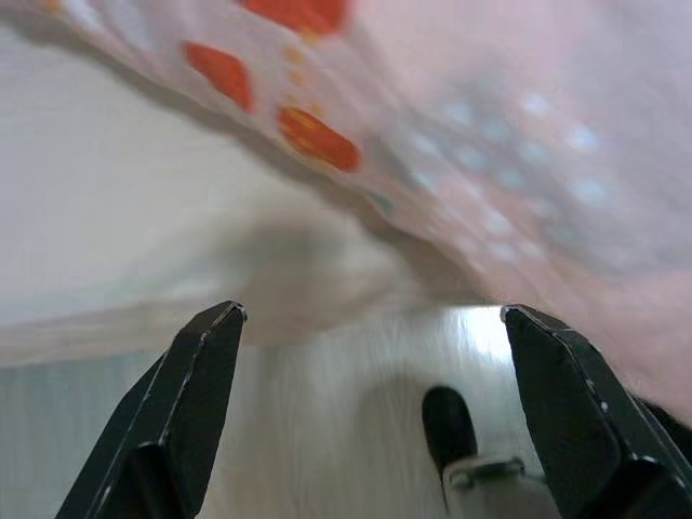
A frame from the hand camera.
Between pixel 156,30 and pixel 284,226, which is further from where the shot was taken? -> Of pixel 284,226 and pixel 156,30, the camera is farther from pixel 284,226.
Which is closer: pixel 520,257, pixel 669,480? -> The nearer to the camera, of pixel 520,257 and pixel 669,480, is pixel 669,480.
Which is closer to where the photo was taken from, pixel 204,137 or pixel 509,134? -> From the camera's viewpoint, the closer of pixel 204,137 and pixel 509,134 is pixel 509,134.
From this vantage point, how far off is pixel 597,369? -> The camera is separated from pixel 597,369 by 3.1 in.
